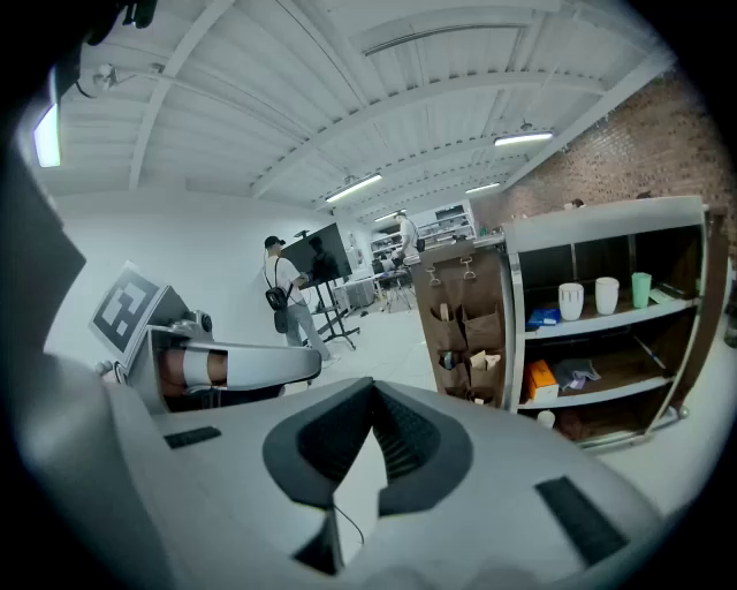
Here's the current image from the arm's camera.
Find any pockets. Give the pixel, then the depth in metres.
(471, 333), 0.5 m

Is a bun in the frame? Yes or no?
No

